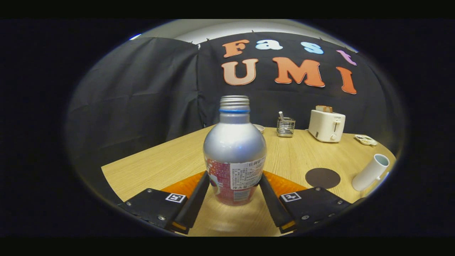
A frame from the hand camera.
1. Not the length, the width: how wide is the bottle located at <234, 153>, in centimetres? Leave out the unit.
6.5
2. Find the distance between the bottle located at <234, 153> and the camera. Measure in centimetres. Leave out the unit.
10.2
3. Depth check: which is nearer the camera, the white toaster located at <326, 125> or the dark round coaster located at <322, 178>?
dark round coaster
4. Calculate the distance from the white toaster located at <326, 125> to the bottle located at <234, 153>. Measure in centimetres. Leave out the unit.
49.5
